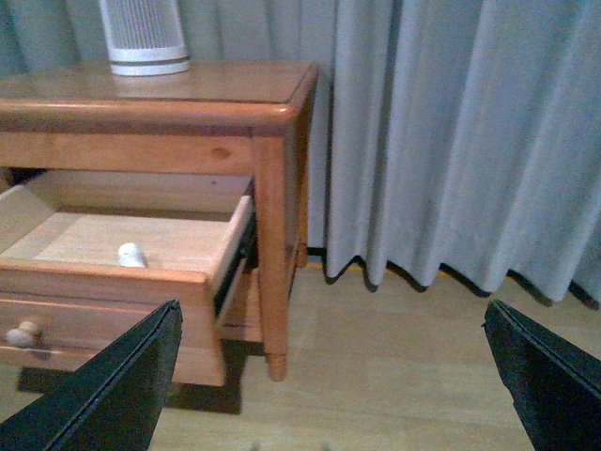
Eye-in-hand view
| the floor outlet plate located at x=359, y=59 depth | Not in this picture. |
